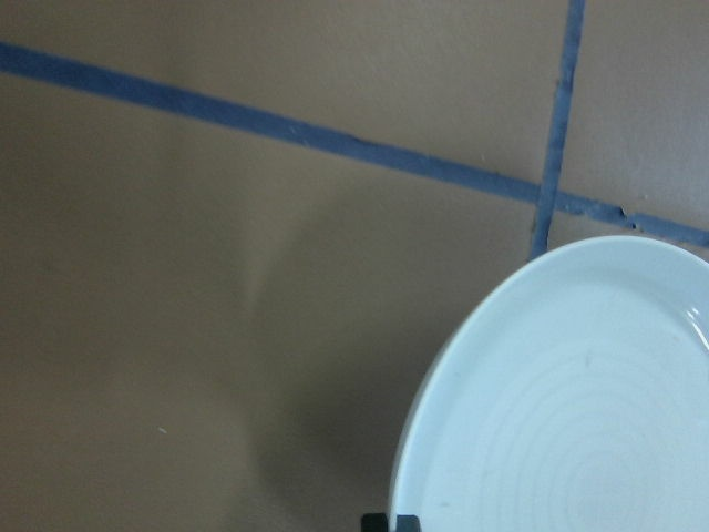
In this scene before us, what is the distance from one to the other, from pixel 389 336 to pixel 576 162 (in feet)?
0.424

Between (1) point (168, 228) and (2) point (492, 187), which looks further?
(2) point (492, 187)

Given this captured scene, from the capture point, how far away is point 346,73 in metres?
0.209

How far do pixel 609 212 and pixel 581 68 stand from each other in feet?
0.240

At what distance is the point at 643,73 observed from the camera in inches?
10.52

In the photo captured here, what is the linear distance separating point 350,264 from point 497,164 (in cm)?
8.5

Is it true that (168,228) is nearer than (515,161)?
Yes

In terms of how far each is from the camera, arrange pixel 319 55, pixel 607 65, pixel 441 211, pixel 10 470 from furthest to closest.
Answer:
pixel 607 65 → pixel 441 211 → pixel 319 55 → pixel 10 470

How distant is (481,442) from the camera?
18.3cm

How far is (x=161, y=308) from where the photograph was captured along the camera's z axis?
187mm

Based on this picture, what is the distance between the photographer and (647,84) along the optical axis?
10.58 inches

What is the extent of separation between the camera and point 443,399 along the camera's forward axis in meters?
0.177

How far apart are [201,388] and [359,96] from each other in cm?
13.1

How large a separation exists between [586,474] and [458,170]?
0.443 ft

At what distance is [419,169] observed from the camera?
0.731 feet

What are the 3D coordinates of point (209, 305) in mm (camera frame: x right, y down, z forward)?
(-54, 14, 193)

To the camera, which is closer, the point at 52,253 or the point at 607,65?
the point at 52,253

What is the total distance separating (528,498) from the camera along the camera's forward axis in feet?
0.626

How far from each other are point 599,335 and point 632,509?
0.244 ft

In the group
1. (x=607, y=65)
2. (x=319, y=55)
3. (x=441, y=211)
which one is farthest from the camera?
(x=607, y=65)

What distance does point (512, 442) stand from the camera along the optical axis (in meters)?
0.188

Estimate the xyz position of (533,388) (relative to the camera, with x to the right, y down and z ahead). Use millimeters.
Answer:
(66, 44, 190)

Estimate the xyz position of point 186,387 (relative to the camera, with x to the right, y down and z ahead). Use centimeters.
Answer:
(-6.3, 4.4, 19.2)
